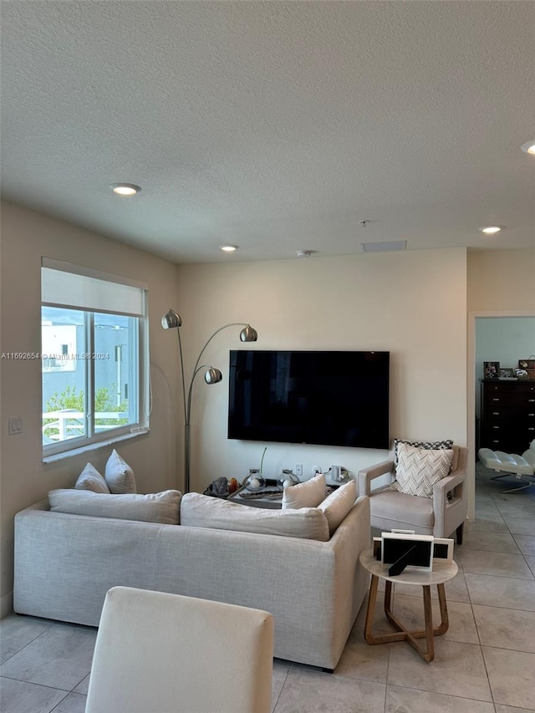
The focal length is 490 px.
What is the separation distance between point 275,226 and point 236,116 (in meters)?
1.73

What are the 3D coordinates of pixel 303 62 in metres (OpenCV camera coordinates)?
(0.12, -1.00, 1.64)

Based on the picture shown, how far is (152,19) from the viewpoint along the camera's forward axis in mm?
1436

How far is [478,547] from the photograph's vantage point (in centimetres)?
409

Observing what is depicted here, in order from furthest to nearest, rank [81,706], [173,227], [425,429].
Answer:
[425,429], [173,227], [81,706]

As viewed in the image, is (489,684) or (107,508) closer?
(489,684)

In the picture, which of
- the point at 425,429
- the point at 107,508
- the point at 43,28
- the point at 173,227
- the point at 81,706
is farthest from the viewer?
the point at 425,429

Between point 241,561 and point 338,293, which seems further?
point 338,293

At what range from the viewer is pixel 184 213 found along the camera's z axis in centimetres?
343

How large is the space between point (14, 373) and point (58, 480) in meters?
0.88

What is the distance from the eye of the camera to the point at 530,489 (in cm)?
589

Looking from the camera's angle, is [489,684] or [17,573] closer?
[489,684]

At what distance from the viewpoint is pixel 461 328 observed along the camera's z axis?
4.50 m

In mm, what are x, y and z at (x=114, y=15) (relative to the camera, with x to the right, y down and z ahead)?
(-446, -997, 1420)

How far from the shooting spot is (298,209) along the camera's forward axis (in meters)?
3.32

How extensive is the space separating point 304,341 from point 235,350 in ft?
2.47

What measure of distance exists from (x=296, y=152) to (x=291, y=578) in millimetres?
2117

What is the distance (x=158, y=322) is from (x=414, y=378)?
2.58m

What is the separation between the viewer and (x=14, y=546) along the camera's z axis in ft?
9.85

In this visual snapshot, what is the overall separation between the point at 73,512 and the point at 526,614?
9.43 ft

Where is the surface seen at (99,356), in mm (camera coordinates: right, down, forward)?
(-1431, 0, 4129)

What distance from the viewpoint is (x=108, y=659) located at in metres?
1.24

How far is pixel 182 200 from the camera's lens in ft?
10.3
